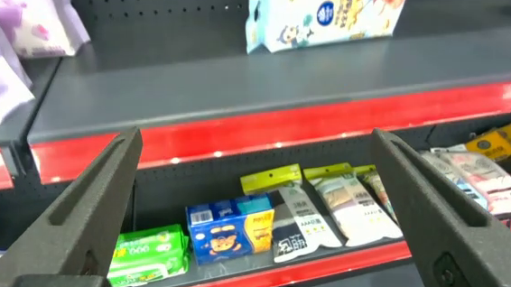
Which of the image's two halves, left or right, should you print if you want the green wipes pack out of the print?
Answer:
right
Suppose a fan blew on the green wipes pack from the side that faces away from the centre of the picture. Which way would it get pushed, left or right?
Answer:
right
